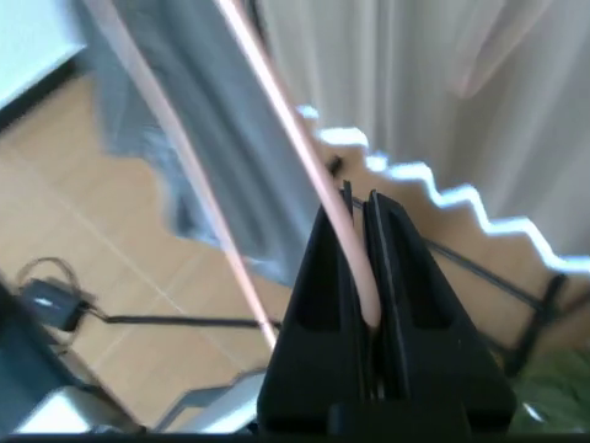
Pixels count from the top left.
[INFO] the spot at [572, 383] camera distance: 19.9 inches
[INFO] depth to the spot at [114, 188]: 54.8 inches
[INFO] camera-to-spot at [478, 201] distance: 44.4 inches
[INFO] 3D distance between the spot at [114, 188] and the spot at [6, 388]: 42.9 inches
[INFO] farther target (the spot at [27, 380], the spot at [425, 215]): the spot at [425, 215]
